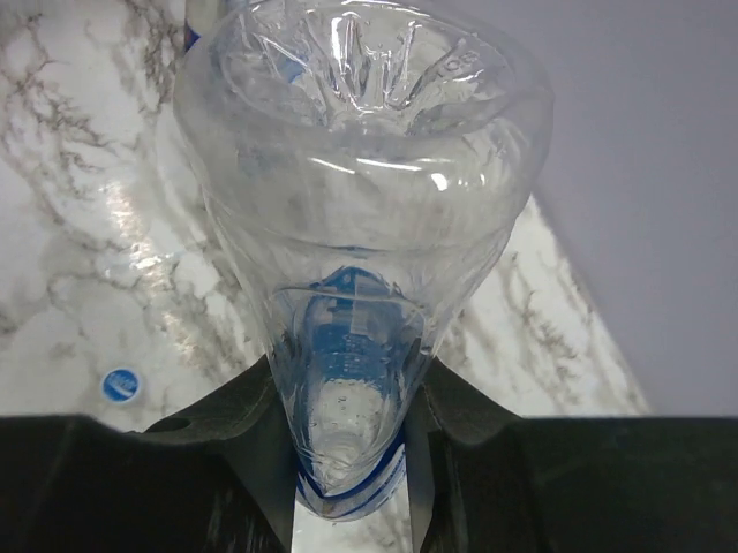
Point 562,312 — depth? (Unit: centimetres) 57.4 centimetres
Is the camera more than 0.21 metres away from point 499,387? yep
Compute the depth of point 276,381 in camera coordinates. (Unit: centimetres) 10.1 centimetres
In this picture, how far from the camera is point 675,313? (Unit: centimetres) 52.5 centimetres
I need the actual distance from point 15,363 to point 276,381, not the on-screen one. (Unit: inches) 13.4 inches
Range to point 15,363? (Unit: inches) 13.2 inches
